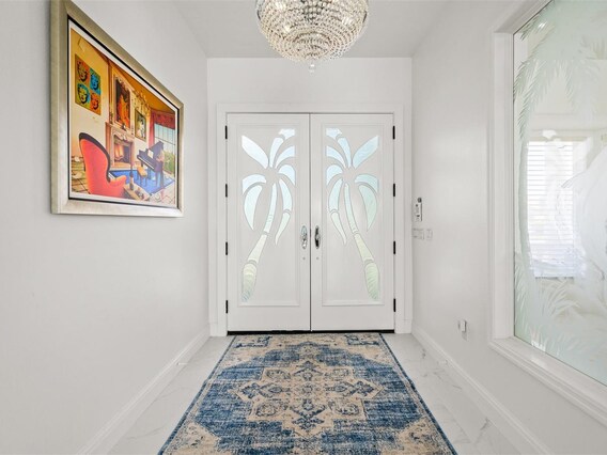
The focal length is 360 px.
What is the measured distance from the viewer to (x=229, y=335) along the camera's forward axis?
3449 millimetres

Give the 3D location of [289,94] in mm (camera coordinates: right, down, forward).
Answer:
(-133, -1251, 3425)

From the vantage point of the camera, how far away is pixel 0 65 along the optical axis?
1159 millimetres

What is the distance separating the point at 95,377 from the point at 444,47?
2.96 meters

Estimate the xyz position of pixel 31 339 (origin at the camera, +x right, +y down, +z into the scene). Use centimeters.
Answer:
(-92, 38, 127)

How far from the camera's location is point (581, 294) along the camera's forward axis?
137 cm

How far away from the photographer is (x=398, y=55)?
3.36m

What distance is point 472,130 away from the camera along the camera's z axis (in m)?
2.15

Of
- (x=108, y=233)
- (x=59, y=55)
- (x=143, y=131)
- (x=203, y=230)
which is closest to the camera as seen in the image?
(x=59, y=55)

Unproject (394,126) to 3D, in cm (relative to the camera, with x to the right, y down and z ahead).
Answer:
(87, -96, 341)

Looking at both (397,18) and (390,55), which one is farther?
(390,55)

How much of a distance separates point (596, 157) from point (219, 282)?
9.73 feet

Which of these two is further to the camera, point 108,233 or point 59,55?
point 108,233

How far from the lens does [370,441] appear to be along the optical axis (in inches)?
68.1

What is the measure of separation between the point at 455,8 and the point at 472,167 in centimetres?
116

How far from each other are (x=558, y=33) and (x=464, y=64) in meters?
0.78

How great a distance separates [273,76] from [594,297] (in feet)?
9.95

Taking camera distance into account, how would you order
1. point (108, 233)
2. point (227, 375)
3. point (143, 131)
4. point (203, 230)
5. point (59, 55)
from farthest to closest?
1. point (203, 230)
2. point (227, 375)
3. point (143, 131)
4. point (108, 233)
5. point (59, 55)

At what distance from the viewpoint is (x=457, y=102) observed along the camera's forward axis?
93.4 inches

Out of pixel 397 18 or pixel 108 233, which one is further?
pixel 397 18

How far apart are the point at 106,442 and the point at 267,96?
2.87 metres

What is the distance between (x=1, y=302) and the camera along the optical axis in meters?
1.16

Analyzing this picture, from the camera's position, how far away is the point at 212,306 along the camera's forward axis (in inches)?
136
